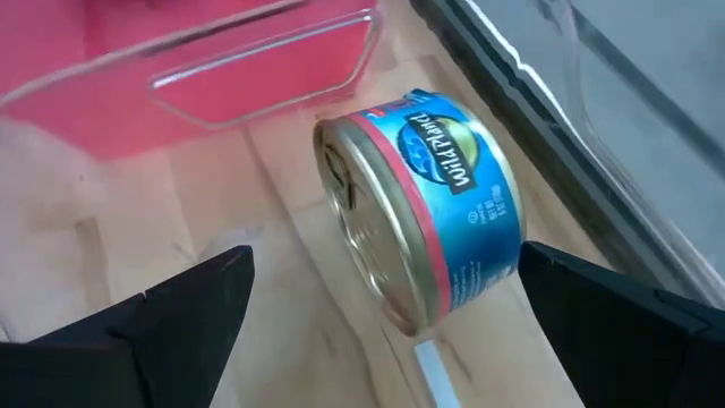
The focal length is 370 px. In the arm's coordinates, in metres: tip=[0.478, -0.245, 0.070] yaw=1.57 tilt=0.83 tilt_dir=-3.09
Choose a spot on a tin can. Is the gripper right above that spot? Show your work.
Tin can: pixel (416, 173)
Where the gripper would land: (395, 263)
Offset right in the image ≈ 0.006 m
Offset up in the image ≈ 0.020 m
Image right, in the arm's axes = (cos(yaw), sin(yaw)) = (cos(1.57), sin(1.57)) = (0.001, 1.000)
Image up, in the arm's axes = (-sin(yaw), cos(yaw)) = (-1.000, 0.001)
Move = offset right · image right + offset up · image up = 0.006 · (0.001, 1.000) + 0.020 · (-1.000, 0.001) = (-0.020, 0.006) m
New position = tip + move = (0.478, -0.245) + (-0.020, 0.006) = (0.458, -0.239) m
Length of the move = √((-0.020)² + 0.006²) = 0.021 m
Lined up (within 0.02 m)? 0.021 ≥ 0.02, so no
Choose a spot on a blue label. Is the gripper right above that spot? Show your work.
Blue label: pixel (444, 151)
Where the gripper would land: (395, 263)
Offset right in the image ≈ 0.014 m
Offset up in the image ≈ 0.027 m
Image right, in the arm's axes = (cos(yaw), sin(yaw)) = (cos(1.57), sin(1.57)) = (0.001, 1.000)
Image up, in the arm's axes = (-sin(yaw), cos(yaw)) = (-1.000, 0.001)
Move = offset right · image right + offset up · image up = 0.014 · (0.001, 1.000) + 0.027 · (-1.000, 0.001) = (-0.027, 0.014) m
New position = tip + move = (0.478, -0.245) + (-0.027, 0.014) = (0.451, -0.231) m
Length of the move = √((-0.027)² + 0.014²) = 0.030 m
Lined up (within 0.02 m)? 0.030 ≥ 0.02, so no
